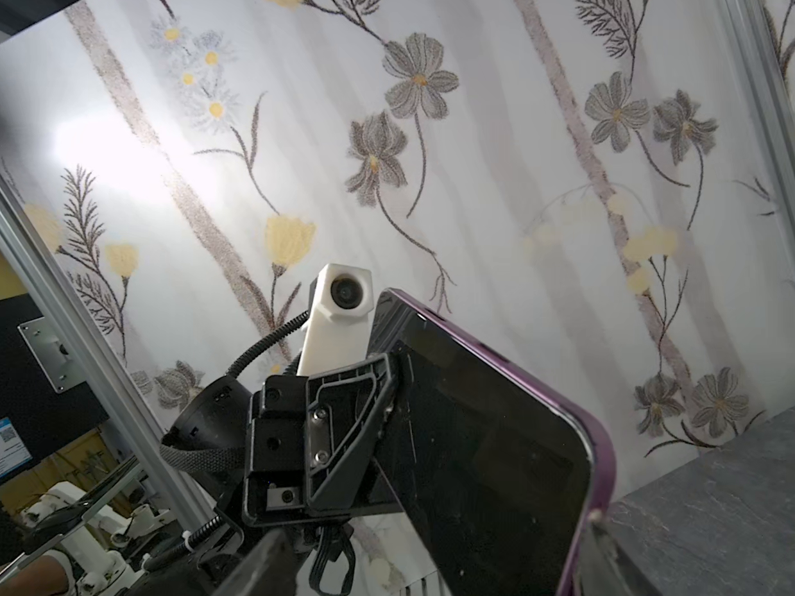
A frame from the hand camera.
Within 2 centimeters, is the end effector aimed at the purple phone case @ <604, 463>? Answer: No.
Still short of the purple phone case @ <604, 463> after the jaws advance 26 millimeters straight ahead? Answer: No.
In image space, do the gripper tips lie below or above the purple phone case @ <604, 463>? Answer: Below.
